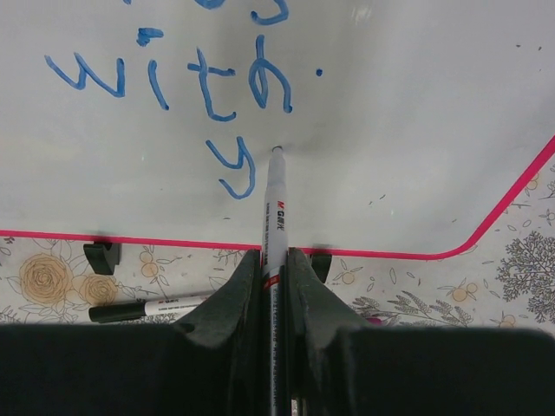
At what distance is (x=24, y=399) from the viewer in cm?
3.0

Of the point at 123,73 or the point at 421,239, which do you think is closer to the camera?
the point at 123,73

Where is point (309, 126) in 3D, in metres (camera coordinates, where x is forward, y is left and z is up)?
(0.168, -0.014, 0.036)

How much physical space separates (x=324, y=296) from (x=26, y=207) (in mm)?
219

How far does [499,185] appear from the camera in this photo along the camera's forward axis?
19.0cm

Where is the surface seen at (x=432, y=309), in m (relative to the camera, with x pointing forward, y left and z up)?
(0.292, -0.122, -0.080)

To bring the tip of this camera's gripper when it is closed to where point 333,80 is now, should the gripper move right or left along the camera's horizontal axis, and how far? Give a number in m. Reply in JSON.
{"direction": "right", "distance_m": 0.023}

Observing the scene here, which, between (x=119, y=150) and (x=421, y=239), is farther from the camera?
(x=421, y=239)

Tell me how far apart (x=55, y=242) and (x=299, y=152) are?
211 mm

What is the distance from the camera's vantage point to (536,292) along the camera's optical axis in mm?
293

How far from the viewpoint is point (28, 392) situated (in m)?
0.030

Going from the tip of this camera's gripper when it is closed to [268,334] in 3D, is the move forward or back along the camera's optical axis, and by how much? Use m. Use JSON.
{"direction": "back", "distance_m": 0.048}

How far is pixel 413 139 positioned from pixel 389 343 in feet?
0.491

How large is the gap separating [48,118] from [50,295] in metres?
0.166

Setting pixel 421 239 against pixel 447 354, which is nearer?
pixel 447 354

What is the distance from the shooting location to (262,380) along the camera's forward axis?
0.303ft

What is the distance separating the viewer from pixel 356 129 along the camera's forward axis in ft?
0.546

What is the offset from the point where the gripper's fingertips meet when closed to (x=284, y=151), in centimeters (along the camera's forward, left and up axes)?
(3.1, -0.4, 4.7)

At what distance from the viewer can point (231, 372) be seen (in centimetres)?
5.6

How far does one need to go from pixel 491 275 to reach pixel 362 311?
10.4 cm

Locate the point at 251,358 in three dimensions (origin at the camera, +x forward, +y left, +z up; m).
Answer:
(0.085, 0.006, -0.034)

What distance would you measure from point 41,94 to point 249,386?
159 millimetres

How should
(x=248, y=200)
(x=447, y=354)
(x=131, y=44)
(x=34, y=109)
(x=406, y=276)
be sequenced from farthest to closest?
(x=406, y=276), (x=248, y=200), (x=34, y=109), (x=131, y=44), (x=447, y=354)

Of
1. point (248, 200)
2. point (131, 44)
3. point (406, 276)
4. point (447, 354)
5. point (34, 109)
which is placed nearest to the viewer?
point (447, 354)

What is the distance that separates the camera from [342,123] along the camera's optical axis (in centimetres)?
16.5

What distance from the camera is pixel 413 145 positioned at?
0.558ft

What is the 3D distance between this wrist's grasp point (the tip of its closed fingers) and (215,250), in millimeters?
143
